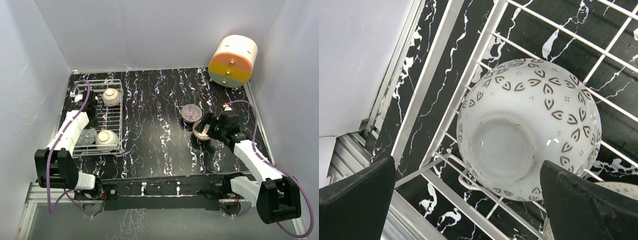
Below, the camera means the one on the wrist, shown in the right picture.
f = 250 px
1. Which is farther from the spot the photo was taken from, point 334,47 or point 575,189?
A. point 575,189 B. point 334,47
B. point 334,47
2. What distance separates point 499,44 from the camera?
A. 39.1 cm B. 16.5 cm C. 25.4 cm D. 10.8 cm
C. 25.4 cm
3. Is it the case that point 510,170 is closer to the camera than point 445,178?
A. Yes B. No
A. Yes
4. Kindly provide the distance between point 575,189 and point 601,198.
1.3 cm
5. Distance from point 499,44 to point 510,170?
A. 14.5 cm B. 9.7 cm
A. 14.5 cm
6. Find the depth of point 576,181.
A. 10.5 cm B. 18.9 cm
A. 10.5 cm
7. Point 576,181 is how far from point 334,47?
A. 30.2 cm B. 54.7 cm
A. 30.2 cm
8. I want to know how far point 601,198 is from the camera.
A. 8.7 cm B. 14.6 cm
A. 8.7 cm
